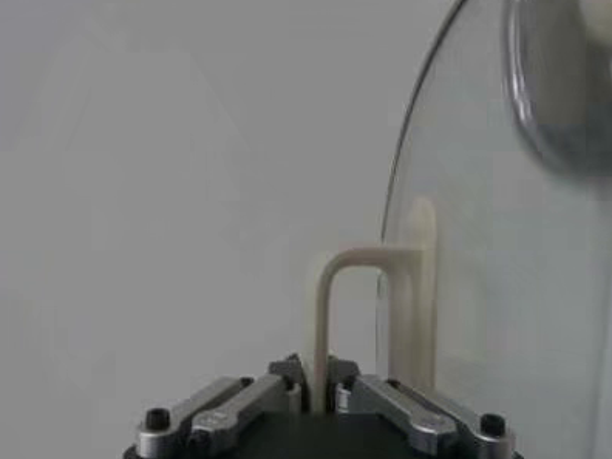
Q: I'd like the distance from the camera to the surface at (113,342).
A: 54.1 centimeters
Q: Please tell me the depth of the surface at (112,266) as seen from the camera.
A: 53.8 centimeters
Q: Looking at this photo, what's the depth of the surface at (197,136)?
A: 53.6 centimeters
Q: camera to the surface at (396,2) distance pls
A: 54.0 centimeters
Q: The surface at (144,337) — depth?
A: 54.2 centimeters
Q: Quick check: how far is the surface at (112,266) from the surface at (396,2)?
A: 41.1 centimeters
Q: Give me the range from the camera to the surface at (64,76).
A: 53.0 centimeters
